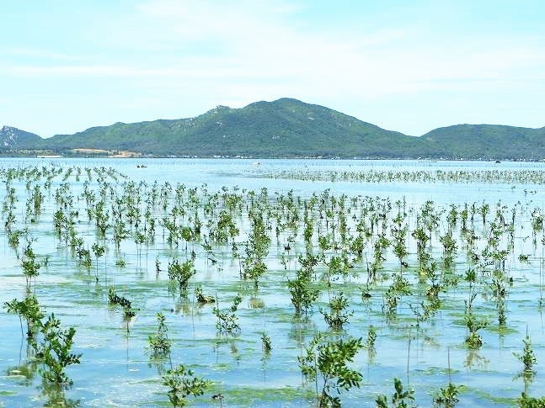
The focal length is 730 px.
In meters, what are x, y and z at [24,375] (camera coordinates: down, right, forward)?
(3.23, -4.65, 13.82)

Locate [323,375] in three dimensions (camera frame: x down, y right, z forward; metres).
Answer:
(2.91, 0.87, 12.44)

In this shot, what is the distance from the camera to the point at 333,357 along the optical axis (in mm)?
11518

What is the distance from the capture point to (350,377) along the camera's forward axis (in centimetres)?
1140

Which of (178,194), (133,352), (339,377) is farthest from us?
(178,194)

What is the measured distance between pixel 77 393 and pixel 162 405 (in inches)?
66.0

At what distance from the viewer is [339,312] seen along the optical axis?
18.3 m

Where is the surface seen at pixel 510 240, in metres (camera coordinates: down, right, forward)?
(1.65, 10.81, 33.34)

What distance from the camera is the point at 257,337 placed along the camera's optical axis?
16487 millimetres

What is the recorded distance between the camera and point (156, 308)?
63.0 feet

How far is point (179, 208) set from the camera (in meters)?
45.8

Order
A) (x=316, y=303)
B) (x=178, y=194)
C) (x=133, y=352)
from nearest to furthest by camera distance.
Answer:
(x=133, y=352), (x=316, y=303), (x=178, y=194)

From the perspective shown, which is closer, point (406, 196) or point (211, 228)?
point (211, 228)

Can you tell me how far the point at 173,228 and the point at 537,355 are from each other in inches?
751

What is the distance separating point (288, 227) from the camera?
37.5m

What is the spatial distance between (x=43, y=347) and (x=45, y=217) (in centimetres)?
2910

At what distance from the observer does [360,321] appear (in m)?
17.8

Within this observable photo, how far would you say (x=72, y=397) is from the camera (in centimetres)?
1275

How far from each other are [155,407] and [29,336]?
5.04 metres

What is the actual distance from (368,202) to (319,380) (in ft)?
127

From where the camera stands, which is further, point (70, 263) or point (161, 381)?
point (70, 263)

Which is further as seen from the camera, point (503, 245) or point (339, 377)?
point (503, 245)

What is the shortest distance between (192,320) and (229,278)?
556 cm
